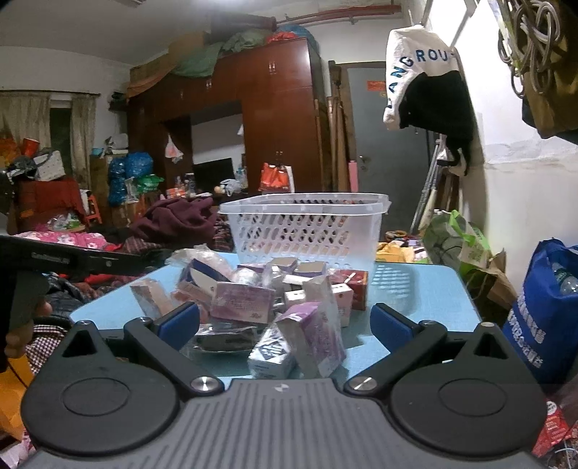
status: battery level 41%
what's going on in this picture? a gripper with two dark rounded fingers faces a light blue table holding a pile of small boxes and a white basket, in a cluttered room with a tall wooden cabinet at the back.
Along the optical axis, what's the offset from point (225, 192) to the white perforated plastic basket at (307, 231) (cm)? -252.6 cm
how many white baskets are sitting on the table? just one
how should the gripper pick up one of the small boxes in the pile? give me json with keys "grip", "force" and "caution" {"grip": "pinch two opposite sides", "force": "gentle", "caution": "lift slowly so the rest of the pile doesn't topple"}
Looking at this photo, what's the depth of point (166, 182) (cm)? 313.3 cm
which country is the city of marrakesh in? marrakesh is in morocco.
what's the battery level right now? the battery level is 41%.
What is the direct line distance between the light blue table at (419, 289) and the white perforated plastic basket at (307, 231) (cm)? 20.0 cm
